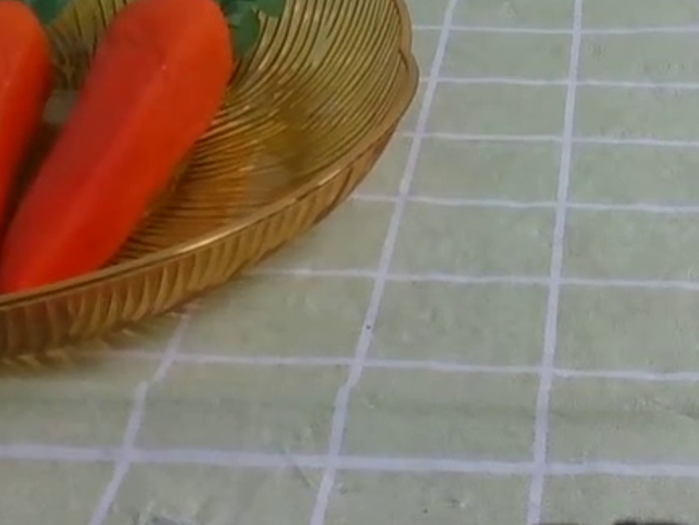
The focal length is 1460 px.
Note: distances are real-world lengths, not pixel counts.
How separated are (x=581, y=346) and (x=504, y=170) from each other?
0.094m

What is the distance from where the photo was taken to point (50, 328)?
1.198 feet

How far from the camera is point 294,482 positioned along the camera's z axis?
1.137 feet

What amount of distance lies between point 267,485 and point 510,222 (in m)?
0.126

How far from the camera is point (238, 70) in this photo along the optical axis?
1.647ft

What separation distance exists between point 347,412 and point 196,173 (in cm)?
12.6

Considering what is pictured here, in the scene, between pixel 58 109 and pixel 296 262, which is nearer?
pixel 296 262

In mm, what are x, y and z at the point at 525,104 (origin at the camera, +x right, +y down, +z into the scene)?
(59, -54, 493)

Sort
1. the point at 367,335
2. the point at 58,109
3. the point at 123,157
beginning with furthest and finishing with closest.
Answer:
the point at 58,109 > the point at 123,157 > the point at 367,335

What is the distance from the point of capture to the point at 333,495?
1.122ft

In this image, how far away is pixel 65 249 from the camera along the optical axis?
0.402 meters

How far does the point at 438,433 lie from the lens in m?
0.357

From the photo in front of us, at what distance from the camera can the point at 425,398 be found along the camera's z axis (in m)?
0.369

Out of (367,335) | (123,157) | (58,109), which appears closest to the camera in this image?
(367,335)

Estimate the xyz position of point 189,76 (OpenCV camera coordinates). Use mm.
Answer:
(-48, -57, 457)

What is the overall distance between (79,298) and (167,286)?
0.074 ft

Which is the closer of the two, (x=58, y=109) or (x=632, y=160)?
(x=632, y=160)

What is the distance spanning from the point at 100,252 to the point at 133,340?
1.15 inches

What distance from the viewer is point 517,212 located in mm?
439

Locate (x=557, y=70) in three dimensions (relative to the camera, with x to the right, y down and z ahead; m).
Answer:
(0.073, -0.068, 0.512)

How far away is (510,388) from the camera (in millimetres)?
369

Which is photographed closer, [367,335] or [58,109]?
[367,335]

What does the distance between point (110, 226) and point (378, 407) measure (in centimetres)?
9.8
